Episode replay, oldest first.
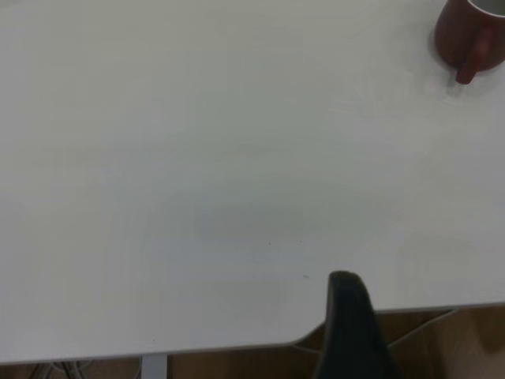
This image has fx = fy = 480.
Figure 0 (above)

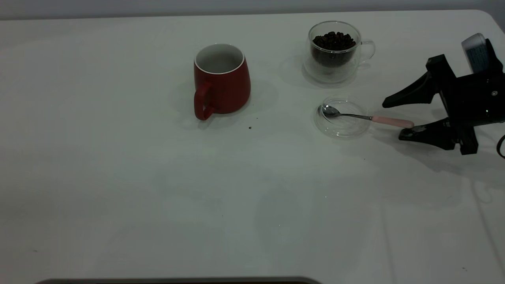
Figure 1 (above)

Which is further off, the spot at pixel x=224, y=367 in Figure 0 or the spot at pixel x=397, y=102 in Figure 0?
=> The spot at pixel x=224, y=367 in Figure 0
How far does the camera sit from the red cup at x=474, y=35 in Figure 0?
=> About 51.7 centimeters
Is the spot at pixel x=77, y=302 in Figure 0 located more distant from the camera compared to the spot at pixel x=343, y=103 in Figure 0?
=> No
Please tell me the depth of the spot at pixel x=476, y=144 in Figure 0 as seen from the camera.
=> About 52.8 centimeters
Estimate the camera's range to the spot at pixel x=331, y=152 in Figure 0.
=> About 52.5 centimeters
